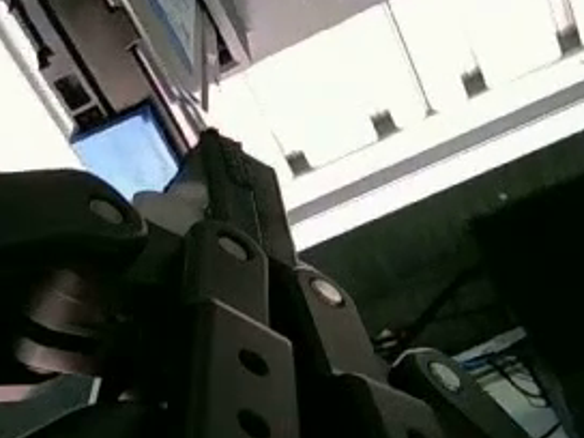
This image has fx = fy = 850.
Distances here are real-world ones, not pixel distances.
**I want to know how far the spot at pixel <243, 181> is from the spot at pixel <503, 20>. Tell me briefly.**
Roughly 22.7cm.

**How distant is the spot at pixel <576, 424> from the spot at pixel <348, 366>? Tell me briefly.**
About 110.7cm.

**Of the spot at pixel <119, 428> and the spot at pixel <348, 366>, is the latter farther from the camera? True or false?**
true

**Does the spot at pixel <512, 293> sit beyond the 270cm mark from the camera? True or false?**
false

